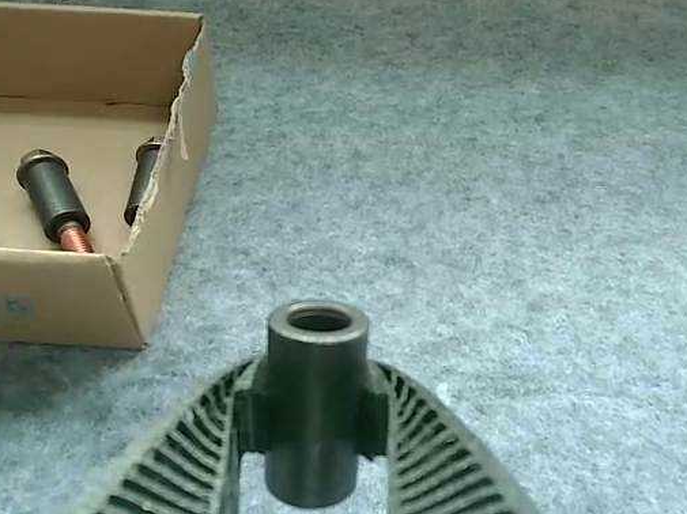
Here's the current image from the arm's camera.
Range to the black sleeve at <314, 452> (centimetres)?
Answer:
approximately 10.8 centimetres
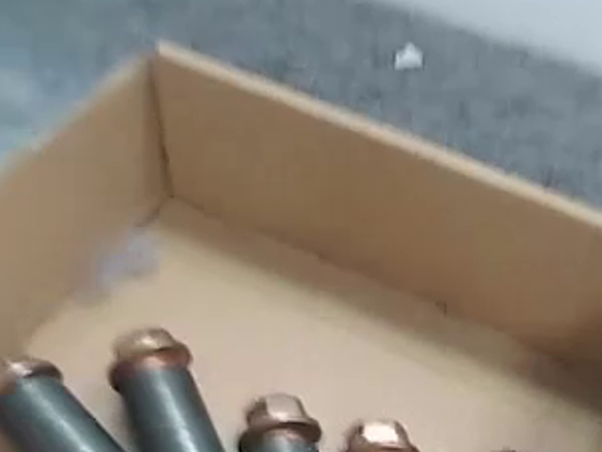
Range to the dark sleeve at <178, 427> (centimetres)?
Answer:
approximately 21.4 centimetres
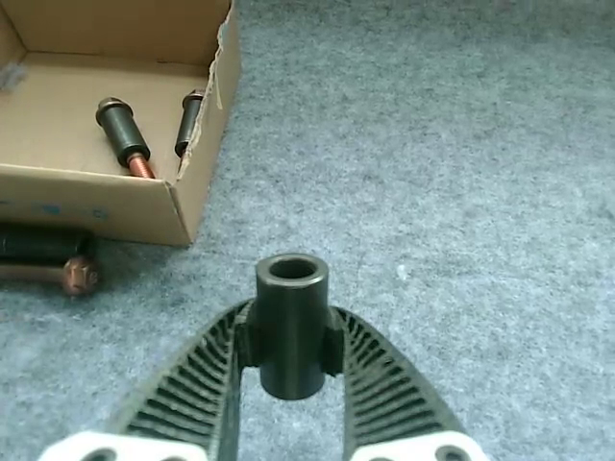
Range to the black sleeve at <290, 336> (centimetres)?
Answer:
approximately 10.2 centimetres
